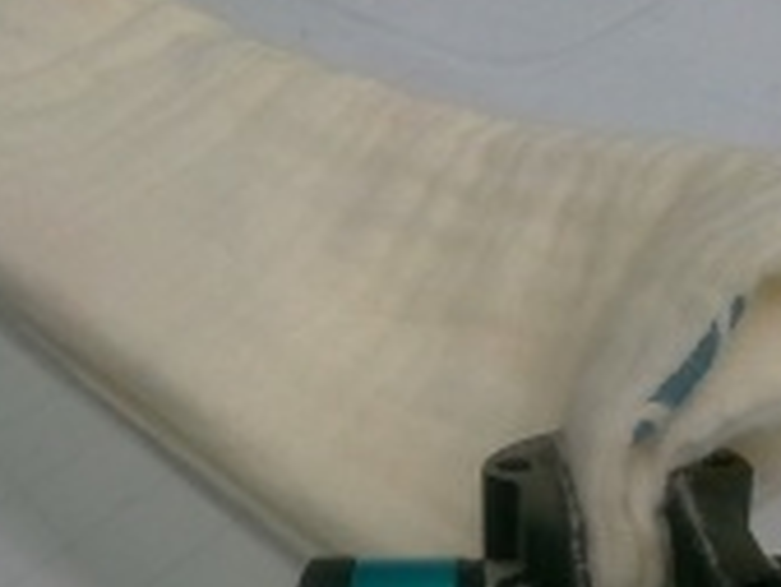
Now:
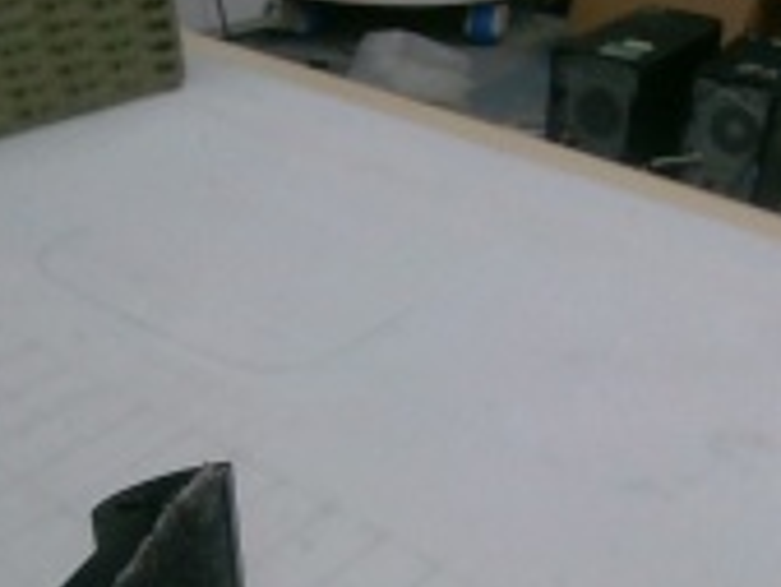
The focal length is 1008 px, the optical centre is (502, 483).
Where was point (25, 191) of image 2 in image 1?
out of view
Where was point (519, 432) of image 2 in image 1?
out of view
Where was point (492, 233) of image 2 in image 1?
out of view
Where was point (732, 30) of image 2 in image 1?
out of view
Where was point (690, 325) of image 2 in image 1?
out of view
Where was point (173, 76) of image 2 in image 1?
out of view
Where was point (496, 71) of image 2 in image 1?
out of view
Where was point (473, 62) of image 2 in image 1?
out of view
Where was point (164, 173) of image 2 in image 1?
out of view
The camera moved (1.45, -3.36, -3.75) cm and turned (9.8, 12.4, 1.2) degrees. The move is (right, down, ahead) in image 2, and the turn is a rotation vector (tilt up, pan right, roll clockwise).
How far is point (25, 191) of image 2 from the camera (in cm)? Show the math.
Match in image 1: out of view, so can't triangulate
Depth by eye ≈ 44.2 cm
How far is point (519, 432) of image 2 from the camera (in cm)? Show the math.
Match in image 1: out of view, so can't triangulate
Depth by eye ≈ 32.7 cm
